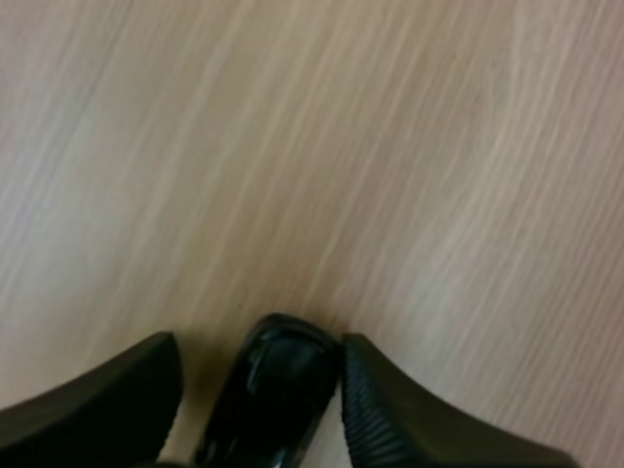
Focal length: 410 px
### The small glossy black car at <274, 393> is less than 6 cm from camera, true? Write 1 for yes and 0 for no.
0

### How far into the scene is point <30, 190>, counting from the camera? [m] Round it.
0.11 m from the camera.

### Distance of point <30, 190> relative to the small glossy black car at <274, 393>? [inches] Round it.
Roughly 3 in in a straight line.

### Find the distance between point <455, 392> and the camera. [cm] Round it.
I'd estimate 12 cm.

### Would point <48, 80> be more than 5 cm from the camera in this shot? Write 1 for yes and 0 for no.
1

